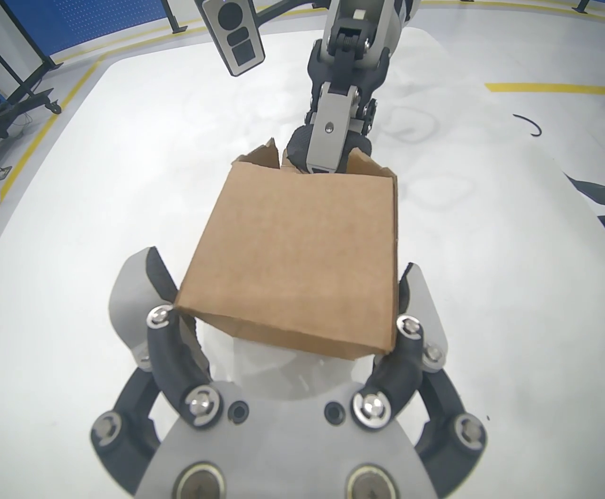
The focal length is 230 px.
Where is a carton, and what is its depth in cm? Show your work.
Position in the image: (293, 245)
Edges: (195, 249), (396, 271)
Apparent span = √((396 - 195)² + (271 - 249)²) = 202 px
Real span ≈ 8.4 cm
Depth = focal length · real span / apparent span = 230 · 8.4 / 202 = 9.6 cm
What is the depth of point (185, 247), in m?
0.19
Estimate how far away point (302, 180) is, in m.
0.11
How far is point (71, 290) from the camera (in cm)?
17.9
